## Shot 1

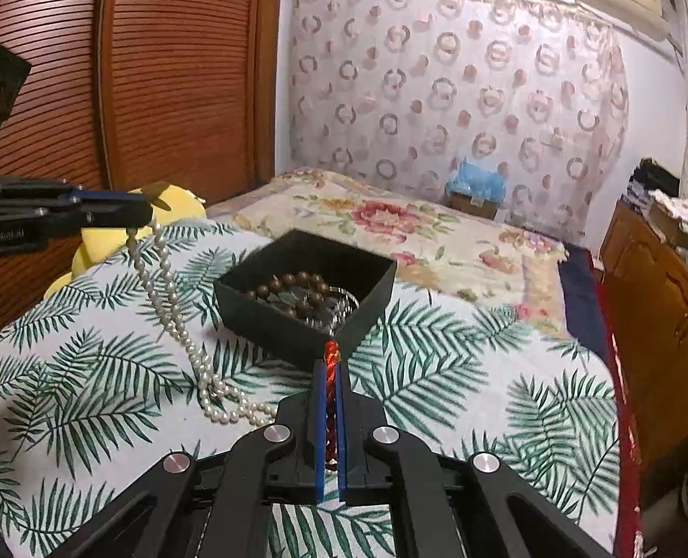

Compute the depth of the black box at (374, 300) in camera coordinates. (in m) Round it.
0.29 m

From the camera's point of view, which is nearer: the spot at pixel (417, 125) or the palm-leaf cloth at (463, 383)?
the palm-leaf cloth at (463, 383)

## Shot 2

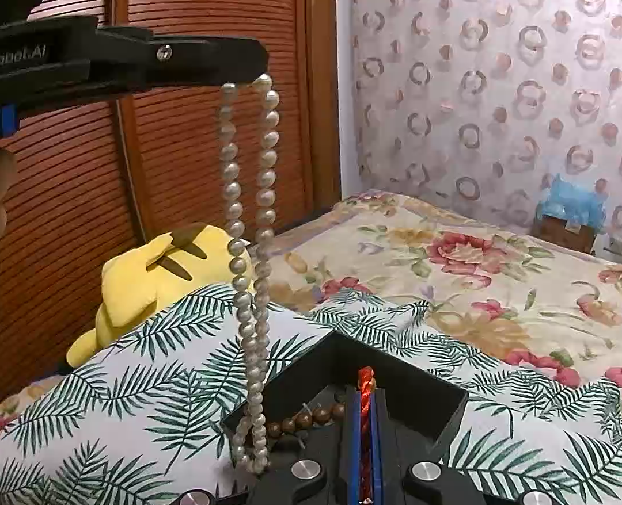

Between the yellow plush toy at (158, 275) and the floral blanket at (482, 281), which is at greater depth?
the floral blanket

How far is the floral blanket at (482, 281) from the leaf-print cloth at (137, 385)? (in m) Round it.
0.91 m

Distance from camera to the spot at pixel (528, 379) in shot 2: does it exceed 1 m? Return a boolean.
false

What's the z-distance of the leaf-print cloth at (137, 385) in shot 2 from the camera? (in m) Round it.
0.34 m

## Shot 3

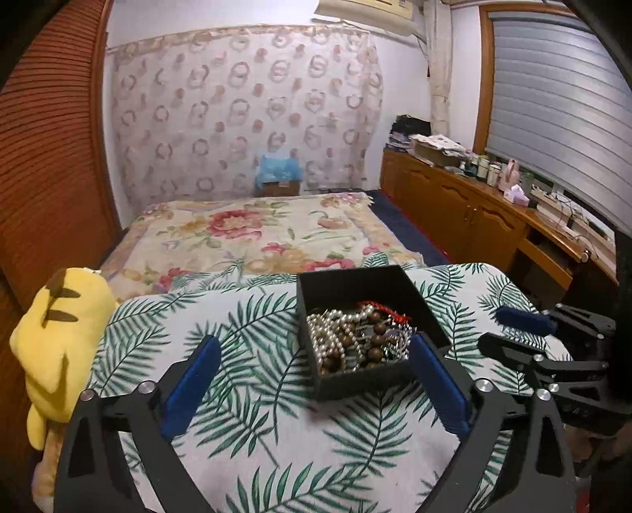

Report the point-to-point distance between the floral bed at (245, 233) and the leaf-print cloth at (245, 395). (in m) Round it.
0.89 m

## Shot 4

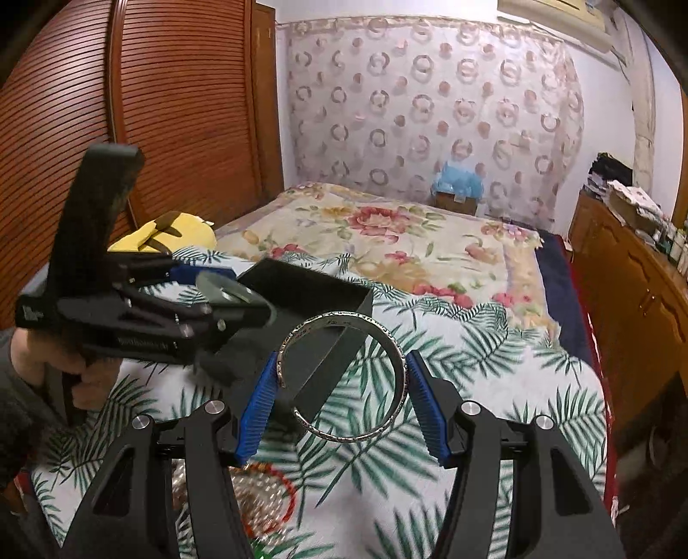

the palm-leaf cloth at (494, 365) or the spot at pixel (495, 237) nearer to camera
the palm-leaf cloth at (494, 365)

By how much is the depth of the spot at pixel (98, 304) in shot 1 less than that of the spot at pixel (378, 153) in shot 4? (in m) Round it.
1.52 m

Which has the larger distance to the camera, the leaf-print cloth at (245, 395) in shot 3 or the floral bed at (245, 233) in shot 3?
the floral bed

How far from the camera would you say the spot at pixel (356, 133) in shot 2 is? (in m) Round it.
2.27 m

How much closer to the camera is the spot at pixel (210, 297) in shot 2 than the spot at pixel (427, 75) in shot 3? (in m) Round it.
1.11 m

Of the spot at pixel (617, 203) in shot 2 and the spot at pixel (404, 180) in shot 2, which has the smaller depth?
the spot at pixel (617, 203) in shot 2

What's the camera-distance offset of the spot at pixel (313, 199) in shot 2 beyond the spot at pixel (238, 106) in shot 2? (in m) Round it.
0.39 m

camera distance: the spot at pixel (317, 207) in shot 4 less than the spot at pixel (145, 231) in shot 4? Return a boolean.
false

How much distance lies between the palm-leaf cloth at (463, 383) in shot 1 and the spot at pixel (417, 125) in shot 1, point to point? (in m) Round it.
1.98 m

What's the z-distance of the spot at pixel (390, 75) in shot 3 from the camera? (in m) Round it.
1.59 m

